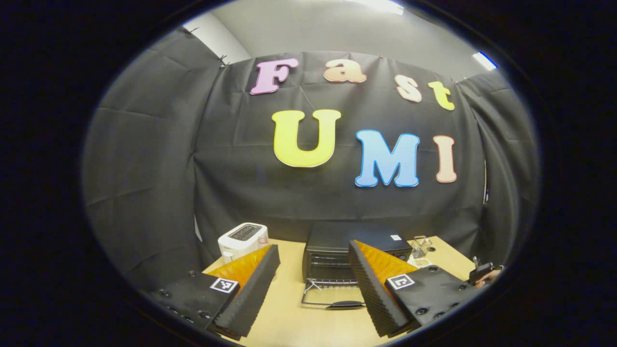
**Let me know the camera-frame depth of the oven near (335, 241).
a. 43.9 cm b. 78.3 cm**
a. 43.9 cm

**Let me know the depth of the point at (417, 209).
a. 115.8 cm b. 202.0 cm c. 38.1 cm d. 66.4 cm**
d. 66.4 cm

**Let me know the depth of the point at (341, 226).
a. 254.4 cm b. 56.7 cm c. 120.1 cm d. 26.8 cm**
b. 56.7 cm

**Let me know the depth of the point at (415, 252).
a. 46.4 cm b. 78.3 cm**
a. 46.4 cm

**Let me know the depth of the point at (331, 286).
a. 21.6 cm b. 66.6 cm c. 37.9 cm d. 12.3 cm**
c. 37.9 cm

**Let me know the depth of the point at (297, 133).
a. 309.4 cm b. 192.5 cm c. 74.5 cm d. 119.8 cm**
c. 74.5 cm

